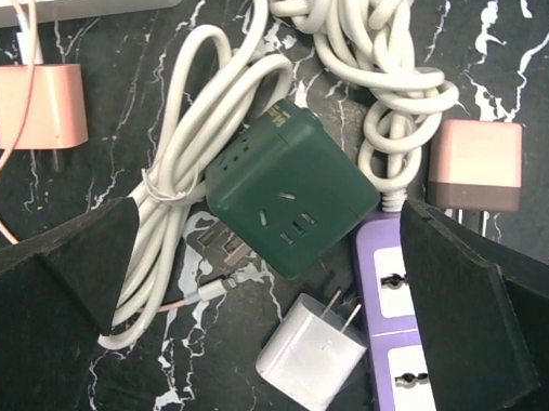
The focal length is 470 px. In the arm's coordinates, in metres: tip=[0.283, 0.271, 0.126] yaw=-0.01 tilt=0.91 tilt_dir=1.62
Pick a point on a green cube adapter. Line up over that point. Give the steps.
Green cube adapter: pixel (292, 195)
Spot straight below the gripper: (277, 202)
Gap right in the image ~ 0.006 m
Gap up in the image ~ 0.003 m
Image right, in the arm's axes = (cos(yaw), sin(yaw)) = (cos(-0.01), sin(-0.01)) = (1.000, -0.010)
Image up, in the arm's axes = (-sin(yaw), cos(yaw)) = (0.010, 1.000)
Move = gap right * image right + gap up * image up = 0.006 * (1.000, -0.010) + 0.003 * (0.010, 1.000) = (0.006, 0.003) m
New position = tip + move = (0.283, 0.271) + (0.006, 0.003) = (0.289, 0.274) m
Length of the move = sqrt(0.006**2 + 0.003**2) = 0.007 m
Lined up before the move (within 0.02 m)? 0.007 < 0.02, so yes
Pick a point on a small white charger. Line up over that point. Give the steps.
Small white charger: pixel (315, 348)
Spot straight below the gripper: (277, 202)
Gap right in the image ~ 0.015 m
Gap up in the image ~ -0.075 m
Image right, in the arm's axes = (cos(yaw), sin(yaw)) = (cos(-0.01), sin(-0.01)) = (1.000, -0.010)
Image up, in the arm's axes = (-sin(yaw), cos(yaw)) = (0.010, 1.000)
Move = gap right * image right + gap up * image up = 0.015 * (1.000, -0.010) + (-0.075) * (0.010, 1.000) = (0.014, -0.075) m
New position = tip + move = (0.283, 0.271) + (0.014, -0.075) = (0.297, 0.196) m
Length of the move = sqrt(0.014**2 + (-0.075)**2) = 0.076 m
Lined up before the move (within 0.02 m)? 0.076 >= 0.02, so no
